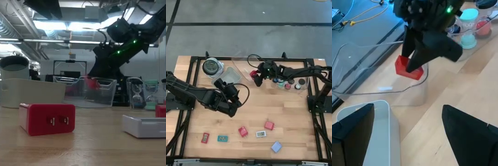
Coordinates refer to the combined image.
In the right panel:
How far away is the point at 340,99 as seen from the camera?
457 millimetres

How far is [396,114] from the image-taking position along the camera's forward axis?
39.0 cm

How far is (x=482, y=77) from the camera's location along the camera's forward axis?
39.6 cm

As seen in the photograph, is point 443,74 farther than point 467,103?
Yes

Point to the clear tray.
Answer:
[365,69]

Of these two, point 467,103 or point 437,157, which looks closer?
point 437,157

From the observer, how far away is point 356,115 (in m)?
0.079

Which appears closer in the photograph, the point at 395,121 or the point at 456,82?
the point at 395,121

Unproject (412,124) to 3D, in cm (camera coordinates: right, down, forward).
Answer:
(-0.9, 10.2, 36.5)

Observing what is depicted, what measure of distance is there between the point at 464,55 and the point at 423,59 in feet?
0.646

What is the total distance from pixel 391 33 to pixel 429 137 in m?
1.988

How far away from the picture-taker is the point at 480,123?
79 millimetres

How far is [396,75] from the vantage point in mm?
469

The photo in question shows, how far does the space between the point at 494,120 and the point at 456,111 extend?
281mm

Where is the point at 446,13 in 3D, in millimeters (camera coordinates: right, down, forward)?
(51, -118, 262)

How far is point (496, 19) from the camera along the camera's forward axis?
1.563 ft

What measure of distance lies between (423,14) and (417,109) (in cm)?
22.4

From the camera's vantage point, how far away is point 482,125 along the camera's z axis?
0.077 m
